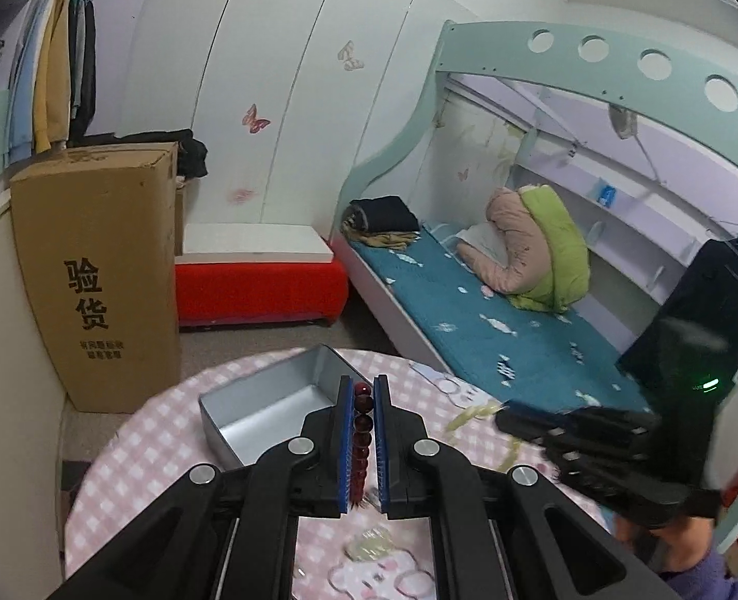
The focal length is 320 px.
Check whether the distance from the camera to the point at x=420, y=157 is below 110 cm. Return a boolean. False
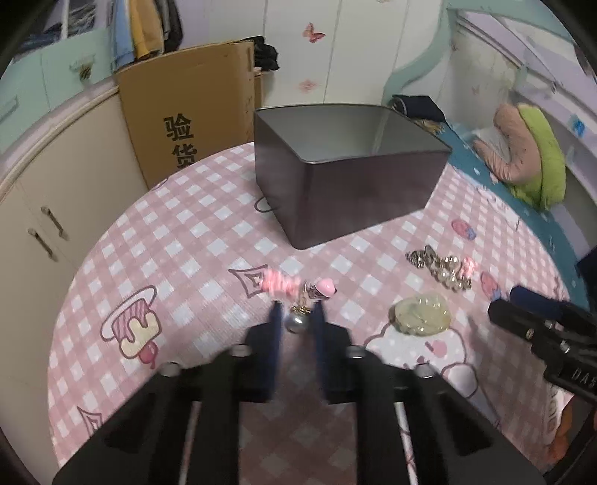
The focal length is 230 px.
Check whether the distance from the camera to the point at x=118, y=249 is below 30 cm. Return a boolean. True
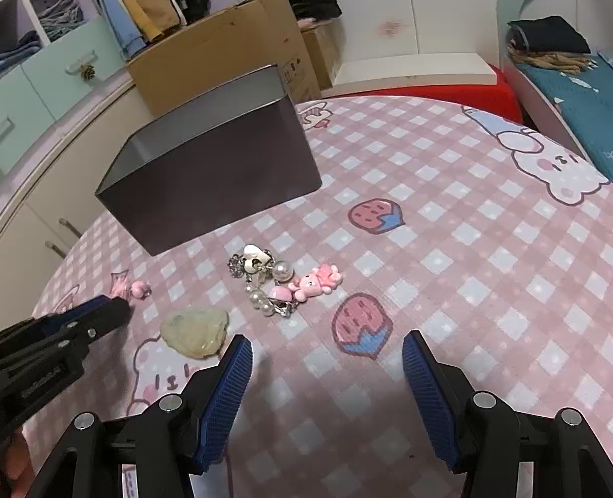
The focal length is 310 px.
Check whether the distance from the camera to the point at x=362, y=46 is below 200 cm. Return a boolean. True
